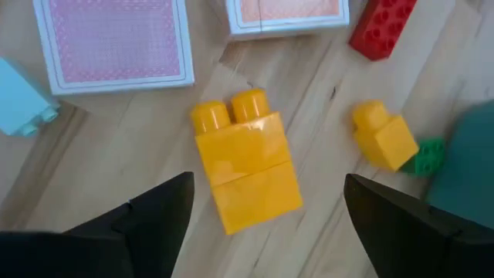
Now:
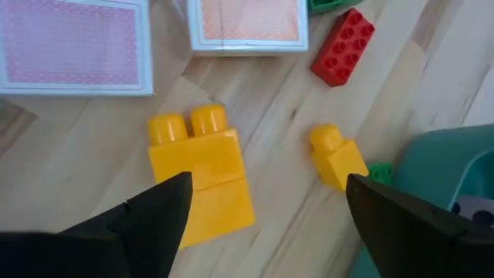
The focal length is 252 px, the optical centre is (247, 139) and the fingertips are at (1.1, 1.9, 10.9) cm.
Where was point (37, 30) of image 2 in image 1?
[85, 30]
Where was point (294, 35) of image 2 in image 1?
[334, 9]
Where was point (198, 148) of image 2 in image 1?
[242, 134]
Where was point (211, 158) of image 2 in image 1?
[256, 143]
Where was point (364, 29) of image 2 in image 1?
out of view
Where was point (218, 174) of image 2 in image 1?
[263, 159]
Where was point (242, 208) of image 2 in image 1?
[289, 192]
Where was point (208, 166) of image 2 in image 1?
[253, 151]
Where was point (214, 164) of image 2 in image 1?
[259, 149]
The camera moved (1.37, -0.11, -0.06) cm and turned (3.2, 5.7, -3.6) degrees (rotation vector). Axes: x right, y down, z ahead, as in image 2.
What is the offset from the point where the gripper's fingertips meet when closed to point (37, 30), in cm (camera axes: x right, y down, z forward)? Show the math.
In image 1: (85, 30)
Lens distortion: small
With the camera's turn undone = (85, 30) rotated by (-3.2, -5.7, 3.6) degrees = (59, 28)
Shift in x = 59 − 37 = 22 px
Pixels from centre = 59 − 247 = -188 px
Depth = (focal length × move right − pixels from centre × move ahead) / shift = (252 × 1.37 − (-188) × (-0.06)) / 22 = (345.24 − 11.28) / 22 = 333.96 / 22 = 15.2 cm
Right of the camera ≈ -12.8 cm
Down from the camera ≈ -6.7 cm
Offset = (right, down, depth) − fingertips = (-12.8, -6.7, 15.2) − (1.1, 1.9, 10.9) = (-13.9, -8.6, 4.3) cm
Between the fingers? no
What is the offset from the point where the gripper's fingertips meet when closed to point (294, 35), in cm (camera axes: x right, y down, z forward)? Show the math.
In image 1: (334, 9)
Lens distortion: small
With the camera's turn undone = (334, 9) rotated by (-3.2, -5.7, 3.6) degrees = (312, 34)
Shift in x = 312 − 294 = 18 px
Pixels from centre = 312 − 247 = 65 px
Depth = (focal length × move right − pixels from centre × move ahead) / shift = (252 × 1.37 − 65 × (-0.06)) / 18 = (345.24 − (-3.9)) / 18 = 349.14 / 18 = 19.4 cm
Right of the camera = (x − centre x) × depth / focal length = (294 − 247) × 19.4 / 252 = 3.6 cm
Down from the camera = (y − centre y) × depth / focal length = (35 − 139) × 19.4 / 252 = -8.0 cm
Offset = (right, down, depth) − fingertips = (3.6, -8.0, 19.4) − (1.1, 1.9, 10.9) = (2.5, -9.9, 8.5) cm
Between the fingers? no
